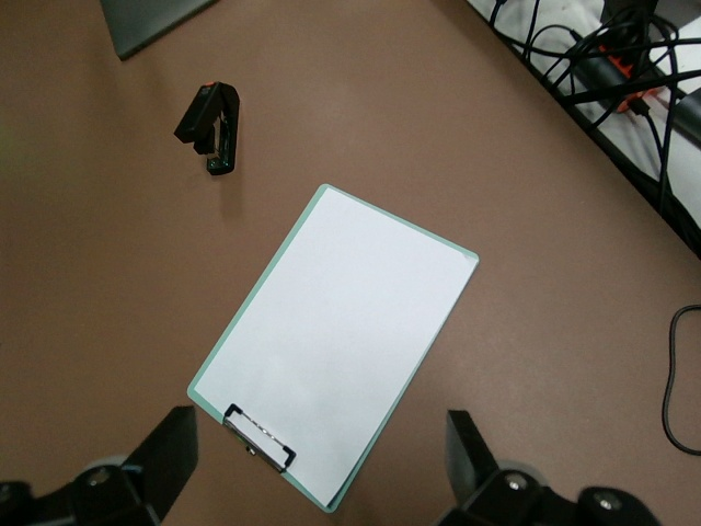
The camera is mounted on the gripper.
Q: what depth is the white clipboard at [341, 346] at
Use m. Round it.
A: 0.47 m.
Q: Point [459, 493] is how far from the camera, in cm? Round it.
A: 13 cm.
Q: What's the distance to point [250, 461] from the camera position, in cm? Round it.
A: 46 cm.
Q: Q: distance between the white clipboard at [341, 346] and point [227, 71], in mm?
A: 477 mm.
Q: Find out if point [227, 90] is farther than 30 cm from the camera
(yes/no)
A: Yes.
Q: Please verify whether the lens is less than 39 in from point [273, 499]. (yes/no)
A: Yes.
